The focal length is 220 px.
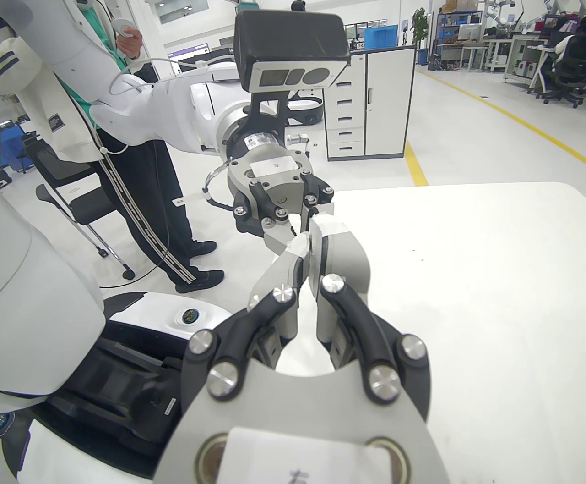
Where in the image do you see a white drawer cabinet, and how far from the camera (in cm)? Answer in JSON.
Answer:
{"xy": [366, 105], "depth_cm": 199.3}

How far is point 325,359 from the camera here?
259mm

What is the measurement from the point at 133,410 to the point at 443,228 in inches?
34.08

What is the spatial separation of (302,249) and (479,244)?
37.5 cm

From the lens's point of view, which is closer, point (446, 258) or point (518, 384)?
point (518, 384)

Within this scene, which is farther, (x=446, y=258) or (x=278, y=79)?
(x=446, y=258)

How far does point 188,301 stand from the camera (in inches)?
28.26

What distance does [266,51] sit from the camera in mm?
114

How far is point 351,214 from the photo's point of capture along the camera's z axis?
0.469 meters

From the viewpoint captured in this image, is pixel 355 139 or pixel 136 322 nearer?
pixel 136 322

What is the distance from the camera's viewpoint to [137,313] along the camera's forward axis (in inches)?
27.16

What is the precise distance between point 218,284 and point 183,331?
649 mm

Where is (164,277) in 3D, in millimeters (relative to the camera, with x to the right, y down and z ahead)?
(-847, 293, 1362)

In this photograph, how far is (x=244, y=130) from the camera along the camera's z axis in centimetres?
20.8

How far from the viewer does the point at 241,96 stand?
248 mm

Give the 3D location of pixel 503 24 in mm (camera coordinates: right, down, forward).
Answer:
(4331, -4353, 4054)

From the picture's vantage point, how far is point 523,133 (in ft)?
7.955
